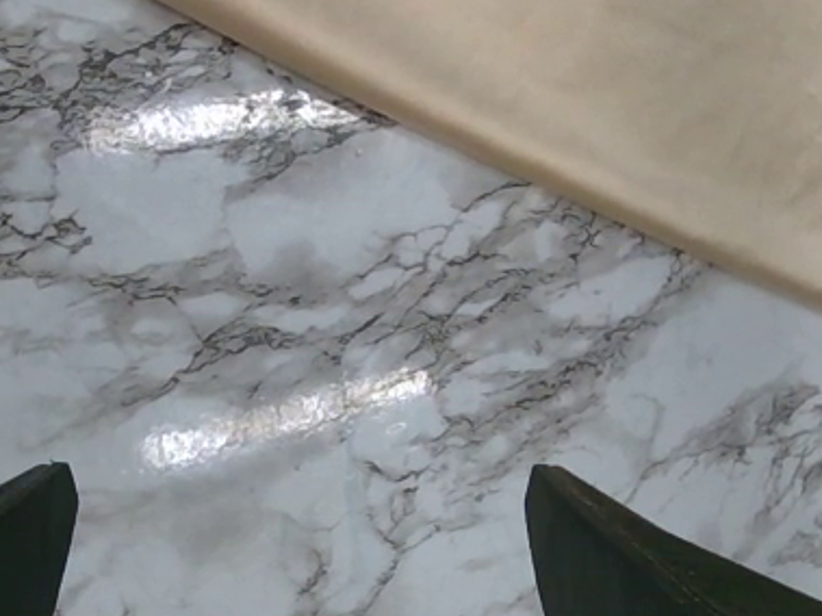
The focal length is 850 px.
fingertips to the cloth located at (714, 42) ... 0.344 m.
